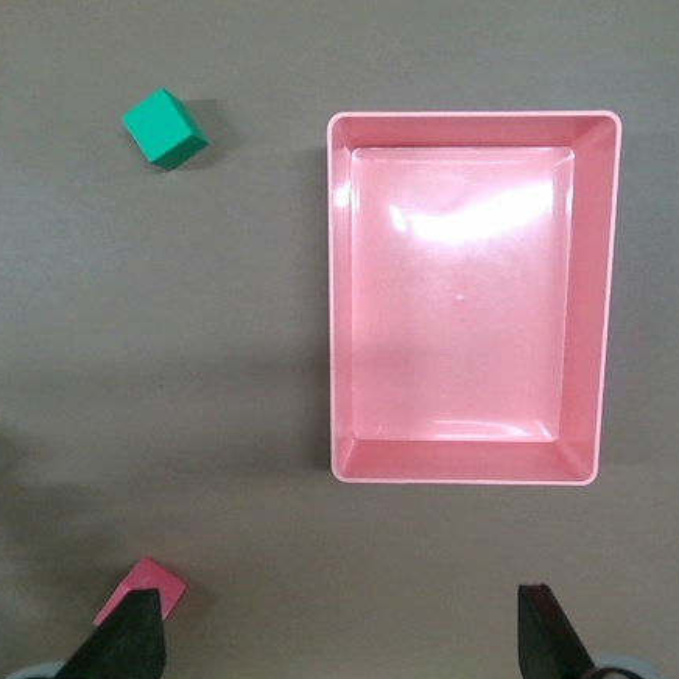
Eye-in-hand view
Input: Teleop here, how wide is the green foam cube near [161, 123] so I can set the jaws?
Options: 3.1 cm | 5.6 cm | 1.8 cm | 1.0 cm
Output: 5.6 cm
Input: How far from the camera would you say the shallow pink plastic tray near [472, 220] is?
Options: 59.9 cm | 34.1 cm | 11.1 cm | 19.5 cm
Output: 59.9 cm
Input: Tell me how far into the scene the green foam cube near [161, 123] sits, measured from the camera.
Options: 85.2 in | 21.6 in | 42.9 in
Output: 21.6 in
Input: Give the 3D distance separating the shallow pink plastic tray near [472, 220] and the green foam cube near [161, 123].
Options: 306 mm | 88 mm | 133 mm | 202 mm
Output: 306 mm
